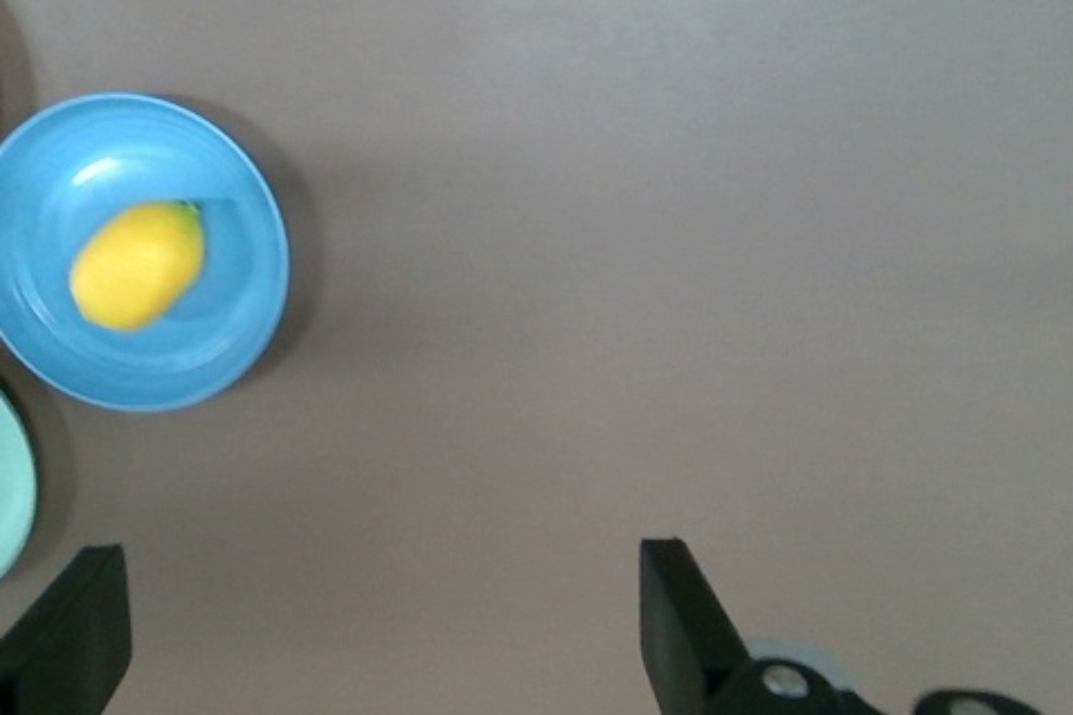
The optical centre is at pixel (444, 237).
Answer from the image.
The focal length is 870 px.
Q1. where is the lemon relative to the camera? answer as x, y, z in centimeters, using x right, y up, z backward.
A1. (-17.4, -1.4, -49.7)

